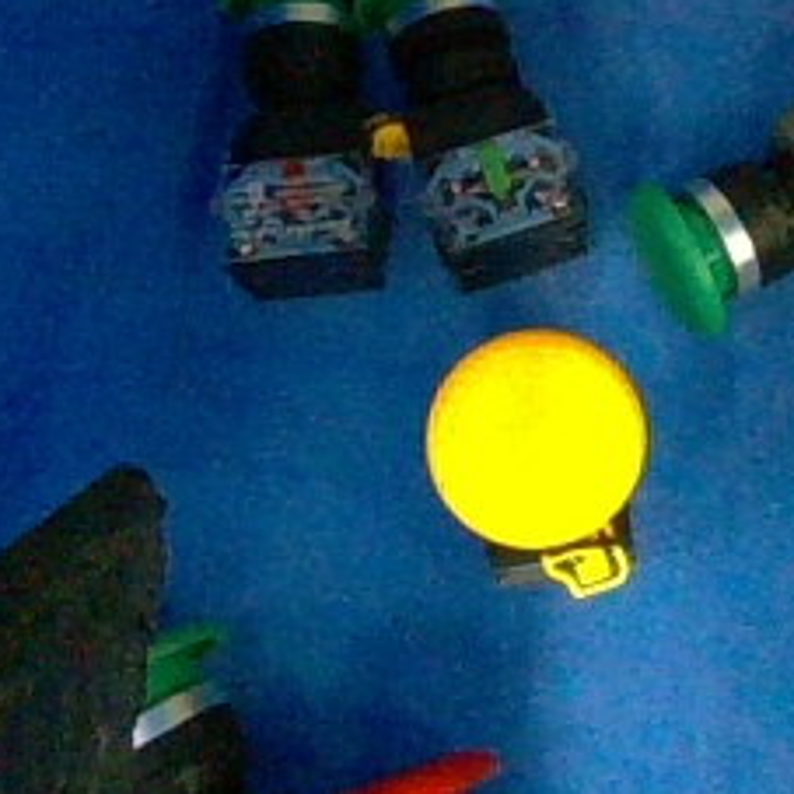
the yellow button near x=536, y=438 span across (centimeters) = 3.7
